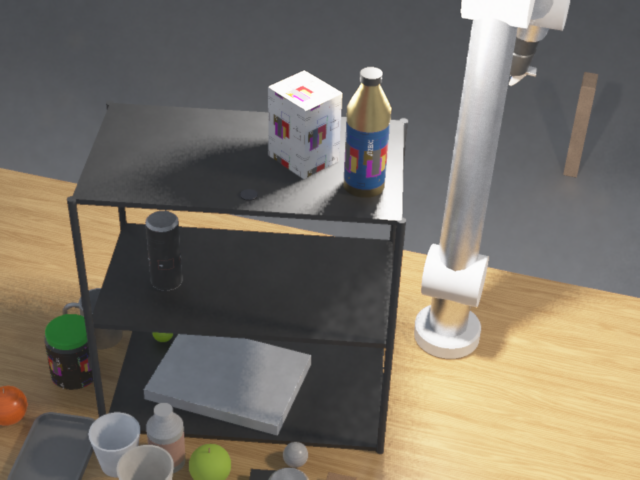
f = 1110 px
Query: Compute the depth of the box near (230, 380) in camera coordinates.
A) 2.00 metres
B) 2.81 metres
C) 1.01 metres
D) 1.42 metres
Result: A
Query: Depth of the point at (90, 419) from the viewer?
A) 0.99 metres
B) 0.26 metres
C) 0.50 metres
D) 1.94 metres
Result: D
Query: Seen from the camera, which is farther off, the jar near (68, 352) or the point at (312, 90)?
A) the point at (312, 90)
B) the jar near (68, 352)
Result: B
